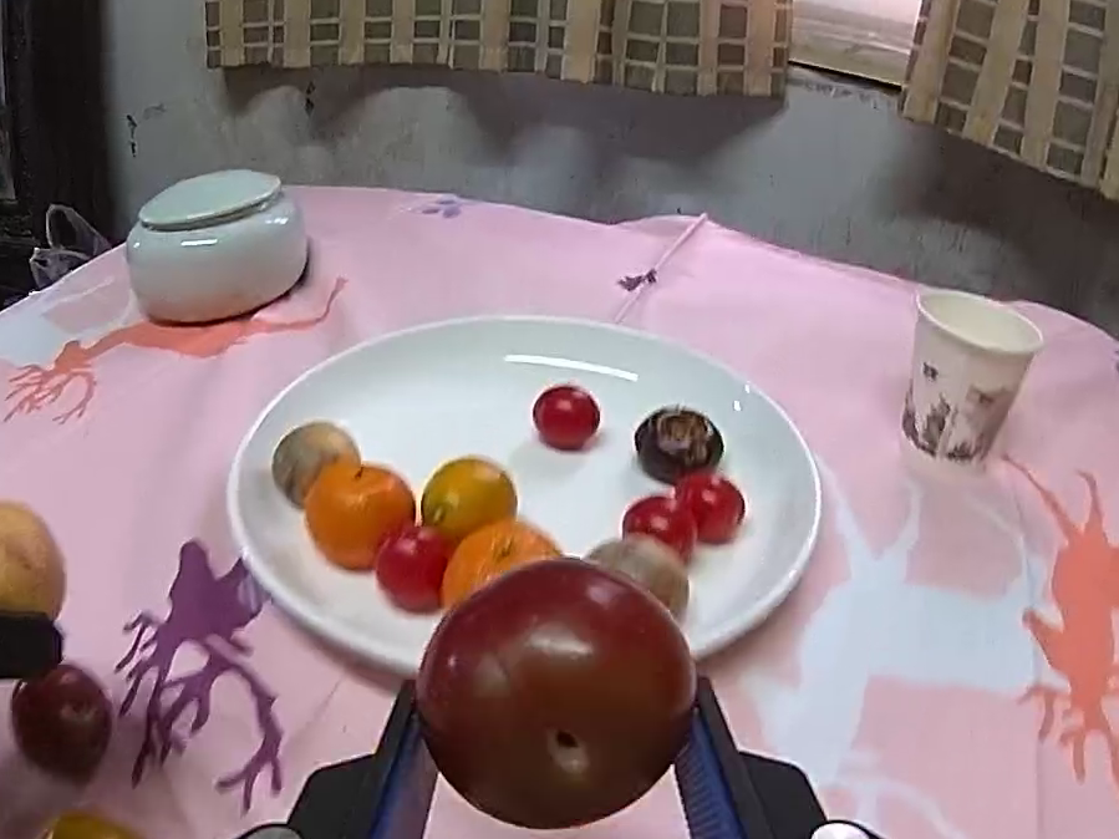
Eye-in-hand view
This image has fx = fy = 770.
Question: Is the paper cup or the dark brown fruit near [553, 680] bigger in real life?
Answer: paper cup

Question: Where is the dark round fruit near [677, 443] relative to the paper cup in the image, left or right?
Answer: left

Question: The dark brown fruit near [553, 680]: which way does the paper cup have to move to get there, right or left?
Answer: left

